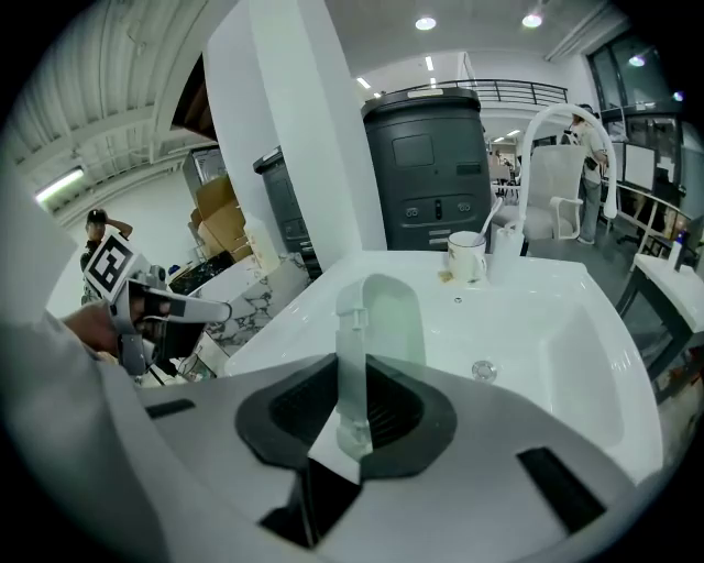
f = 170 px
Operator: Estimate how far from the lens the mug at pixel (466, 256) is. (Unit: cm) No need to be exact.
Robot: Along the camera's viewing axis, the mug at pixel (466, 256) is 29 cm out.
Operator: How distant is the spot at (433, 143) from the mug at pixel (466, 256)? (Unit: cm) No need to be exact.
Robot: Measured point to point, the mug at pixel (466, 256) and the spot at (433, 143) are 53 cm apart.
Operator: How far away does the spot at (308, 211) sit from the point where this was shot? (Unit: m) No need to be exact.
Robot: The distance from the camera to the spot at (308, 211) is 0.54 m.
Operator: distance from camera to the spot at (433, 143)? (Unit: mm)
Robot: The spot at (433, 143) lies at roughly 501 mm from the camera.
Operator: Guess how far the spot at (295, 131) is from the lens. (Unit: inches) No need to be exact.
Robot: Measured from the camera, the spot at (295, 131) is 15 in away.
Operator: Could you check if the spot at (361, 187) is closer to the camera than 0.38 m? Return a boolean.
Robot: false
